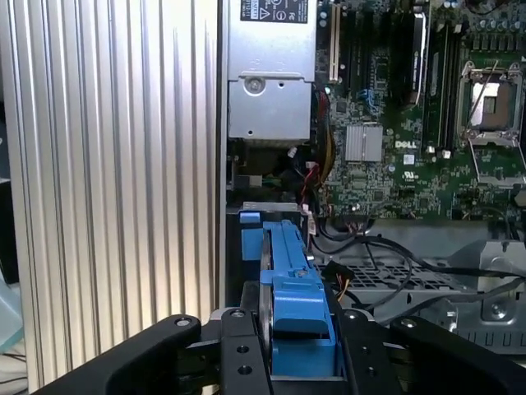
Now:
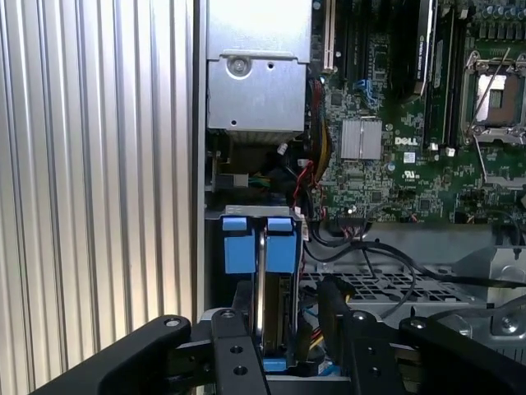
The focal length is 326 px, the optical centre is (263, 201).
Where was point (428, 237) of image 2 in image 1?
[427, 232]
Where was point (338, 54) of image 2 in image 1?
[342, 67]
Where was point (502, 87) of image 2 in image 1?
[495, 94]
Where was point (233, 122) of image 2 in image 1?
[250, 132]
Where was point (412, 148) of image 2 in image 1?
[411, 151]
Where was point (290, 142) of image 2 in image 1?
[299, 146]
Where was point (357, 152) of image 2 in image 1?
[360, 155]
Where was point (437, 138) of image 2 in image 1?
[434, 142]
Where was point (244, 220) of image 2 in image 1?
[258, 214]
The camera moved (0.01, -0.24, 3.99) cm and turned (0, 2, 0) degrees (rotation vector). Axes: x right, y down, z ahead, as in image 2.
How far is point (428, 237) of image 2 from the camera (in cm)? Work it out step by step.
Same point in image 1: (427, 232)
Lens distortion: small
Without the rotation = (427, 232) rotated by (0, -2, 0) degrees = (413, 231)
Shift in x = 413 − 428 = -15 px
Pixels from centre = 413 − 263 = 150 px
Depth = (focal length × move right − pixels from centre × move ahead) ÷ shift = (326 × 0.01 − 150 × 3.99) ÷ (-15) = (3.26 − 598.5) ÷ (-15) = -595.24 ÷ (-15) = 39.7 cm
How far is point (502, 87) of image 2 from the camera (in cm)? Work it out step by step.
Same point in image 1: (495, 94)
Lens distortion: small
Without the rotation = (495, 94) rotated by (0, -2, 0) degrees = (478, 97)
Shift in x = 478 − 502 = -24 px
Pixels from centre = 478 − 263 = 215 px
Depth = (focal length × move right − pixels from centre × move ahead) ÷ shift = (326 × 0.01 − 215 × 3.99) ÷ (-24) = (3.26 − 857.85) ÷ (-24) = -854.59 ÷ (-24) = 35.6 cm
